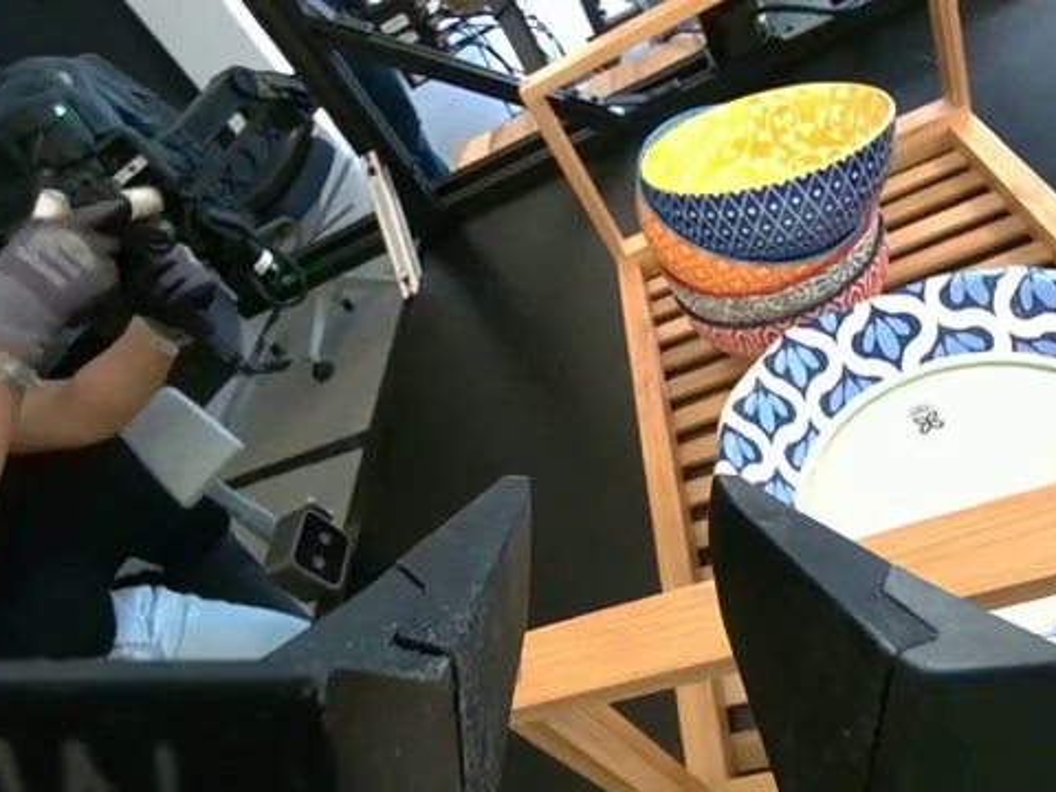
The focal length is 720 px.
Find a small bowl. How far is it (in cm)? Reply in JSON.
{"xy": [740, 339], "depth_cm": 37.8}
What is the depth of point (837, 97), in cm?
35.4
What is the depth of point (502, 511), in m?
0.091
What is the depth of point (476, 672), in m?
0.069
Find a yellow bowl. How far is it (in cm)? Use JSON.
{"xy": [775, 135], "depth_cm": 37.1}
